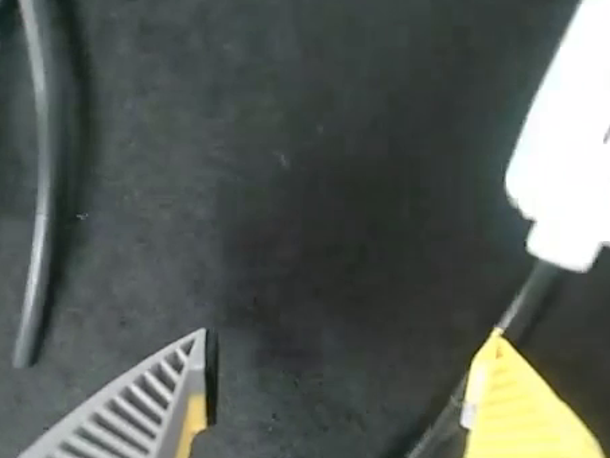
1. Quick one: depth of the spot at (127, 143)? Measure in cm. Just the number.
13.1
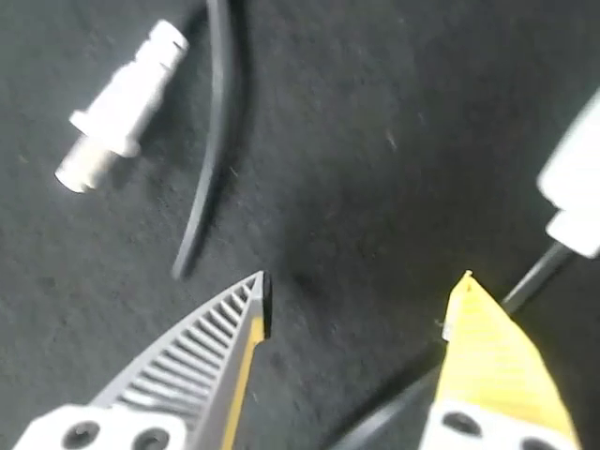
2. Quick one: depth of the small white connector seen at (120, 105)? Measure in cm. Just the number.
11.9
